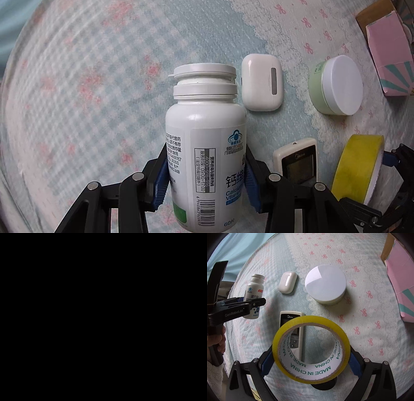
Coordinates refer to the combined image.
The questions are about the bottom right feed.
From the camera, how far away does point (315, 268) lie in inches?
4.54

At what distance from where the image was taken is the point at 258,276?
13.0 cm

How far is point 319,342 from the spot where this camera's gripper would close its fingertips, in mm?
36

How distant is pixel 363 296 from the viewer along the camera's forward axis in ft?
0.400

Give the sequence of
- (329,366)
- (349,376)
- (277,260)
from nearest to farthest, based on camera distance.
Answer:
(329,366)
(349,376)
(277,260)

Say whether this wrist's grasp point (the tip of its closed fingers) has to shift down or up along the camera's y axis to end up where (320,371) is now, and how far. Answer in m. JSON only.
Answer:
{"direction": "down", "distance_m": 0.042}

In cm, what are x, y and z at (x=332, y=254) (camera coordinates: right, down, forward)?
(5.0, -15.9, 13.4)

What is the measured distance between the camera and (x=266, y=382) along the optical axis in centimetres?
23.3

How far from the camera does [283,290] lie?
171mm

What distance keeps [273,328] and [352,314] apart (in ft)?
0.648

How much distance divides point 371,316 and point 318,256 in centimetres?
18.0

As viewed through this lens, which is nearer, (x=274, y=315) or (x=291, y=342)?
(x=291, y=342)

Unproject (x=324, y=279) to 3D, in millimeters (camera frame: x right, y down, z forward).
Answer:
(21, -67, 112)

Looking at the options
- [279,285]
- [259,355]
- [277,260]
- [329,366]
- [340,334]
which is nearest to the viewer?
[340,334]

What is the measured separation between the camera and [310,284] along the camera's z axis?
12.0cm

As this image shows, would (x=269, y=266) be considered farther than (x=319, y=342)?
Yes

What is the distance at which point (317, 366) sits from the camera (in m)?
0.119

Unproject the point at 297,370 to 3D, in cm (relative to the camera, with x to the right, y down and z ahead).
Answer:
(-2.1, 7.6, 10.5)

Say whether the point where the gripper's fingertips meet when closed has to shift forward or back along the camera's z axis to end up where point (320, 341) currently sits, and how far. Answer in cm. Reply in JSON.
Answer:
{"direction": "forward", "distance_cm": 2.9}

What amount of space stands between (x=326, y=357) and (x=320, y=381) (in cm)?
6.7

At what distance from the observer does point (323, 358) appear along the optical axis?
158 mm

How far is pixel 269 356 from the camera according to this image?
0.264ft

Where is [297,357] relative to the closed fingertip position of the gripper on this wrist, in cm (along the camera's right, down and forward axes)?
(-3.0, 4.3, 3.1)

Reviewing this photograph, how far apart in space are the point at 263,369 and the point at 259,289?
0.162m

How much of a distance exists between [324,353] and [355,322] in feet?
0.293

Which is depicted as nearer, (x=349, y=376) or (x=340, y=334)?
(x=340, y=334)

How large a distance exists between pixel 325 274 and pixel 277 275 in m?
0.161
